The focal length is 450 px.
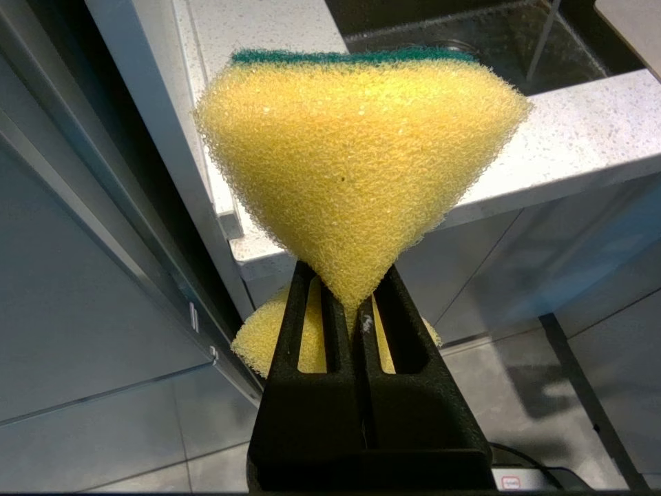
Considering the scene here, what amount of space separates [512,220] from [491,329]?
0.68 metres

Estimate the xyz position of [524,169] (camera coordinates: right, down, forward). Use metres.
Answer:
(0.178, -0.073, 0.423)

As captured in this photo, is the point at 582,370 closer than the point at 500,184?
No

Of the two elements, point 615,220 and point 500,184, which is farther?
point 615,220

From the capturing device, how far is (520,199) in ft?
1.42

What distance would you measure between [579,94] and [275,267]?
1.160ft

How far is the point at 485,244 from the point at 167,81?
440 millimetres

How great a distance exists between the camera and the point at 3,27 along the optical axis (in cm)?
16.1

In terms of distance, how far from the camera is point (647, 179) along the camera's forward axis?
53.6 cm

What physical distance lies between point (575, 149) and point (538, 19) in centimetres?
52.2

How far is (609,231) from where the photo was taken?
67.5 cm

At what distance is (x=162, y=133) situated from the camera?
24.8 cm

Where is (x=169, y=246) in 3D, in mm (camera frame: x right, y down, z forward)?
(-122, -1, 332)

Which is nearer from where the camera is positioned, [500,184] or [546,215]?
[500,184]

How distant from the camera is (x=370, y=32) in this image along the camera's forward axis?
2.702 ft

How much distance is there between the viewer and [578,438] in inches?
43.98

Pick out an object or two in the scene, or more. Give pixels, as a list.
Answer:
- yellow sponge [355,164]

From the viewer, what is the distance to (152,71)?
0.21 meters
